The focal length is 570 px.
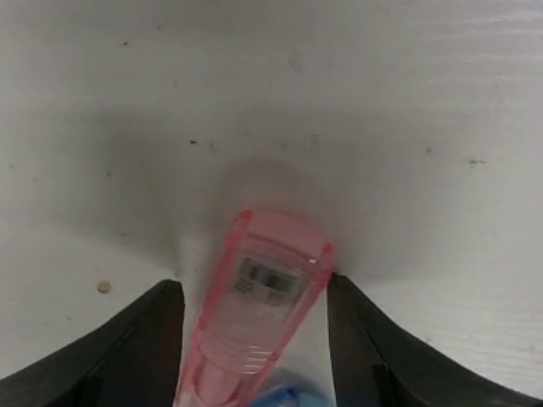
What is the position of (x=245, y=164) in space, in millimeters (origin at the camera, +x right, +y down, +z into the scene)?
(-6, -9, 133)

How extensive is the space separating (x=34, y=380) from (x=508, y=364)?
0.126m

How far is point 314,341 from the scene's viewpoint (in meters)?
0.163

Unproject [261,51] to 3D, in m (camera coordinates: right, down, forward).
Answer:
(-0.002, -0.031, 0.118)

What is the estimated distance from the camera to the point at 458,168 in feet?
0.413

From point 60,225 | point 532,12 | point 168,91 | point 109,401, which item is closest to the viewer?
point 109,401

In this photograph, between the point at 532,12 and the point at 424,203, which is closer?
the point at 532,12

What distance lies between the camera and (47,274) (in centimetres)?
16.5

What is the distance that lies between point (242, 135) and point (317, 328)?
0.061 metres

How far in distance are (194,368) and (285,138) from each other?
0.240ft

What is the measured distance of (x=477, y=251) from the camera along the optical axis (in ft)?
0.450

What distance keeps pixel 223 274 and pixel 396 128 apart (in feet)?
0.175

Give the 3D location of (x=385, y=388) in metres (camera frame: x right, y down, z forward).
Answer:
(0.016, 0.026, 0.078)

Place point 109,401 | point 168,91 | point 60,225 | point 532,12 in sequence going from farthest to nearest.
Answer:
1. point 60,225
2. point 168,91
3. point 532,12
4. point 109,401

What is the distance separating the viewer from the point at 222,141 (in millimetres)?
131

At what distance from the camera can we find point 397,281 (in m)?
0.146

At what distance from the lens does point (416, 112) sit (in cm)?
12.0

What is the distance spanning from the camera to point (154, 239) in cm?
15.1

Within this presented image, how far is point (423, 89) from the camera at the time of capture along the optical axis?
117mm

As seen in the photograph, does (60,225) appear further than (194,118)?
Yes

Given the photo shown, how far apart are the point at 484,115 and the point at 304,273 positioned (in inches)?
2.09

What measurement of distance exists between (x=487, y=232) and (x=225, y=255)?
62mm

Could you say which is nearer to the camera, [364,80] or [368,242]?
[364,80]
